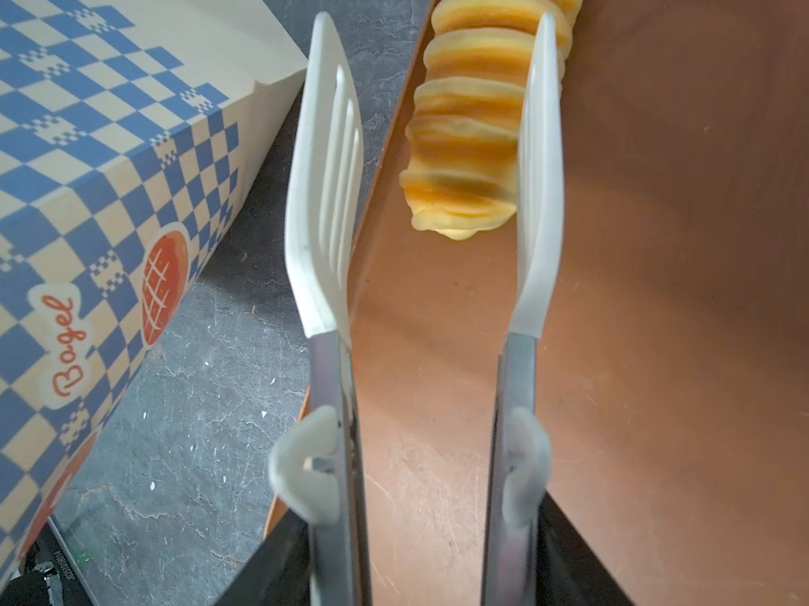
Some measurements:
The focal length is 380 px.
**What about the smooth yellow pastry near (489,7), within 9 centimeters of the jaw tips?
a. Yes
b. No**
b. No

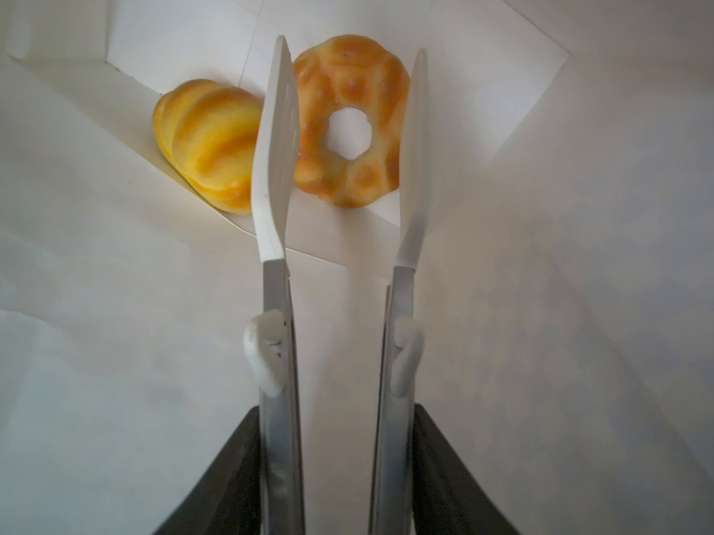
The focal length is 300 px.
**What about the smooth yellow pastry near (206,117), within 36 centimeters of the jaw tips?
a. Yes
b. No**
a. Yes

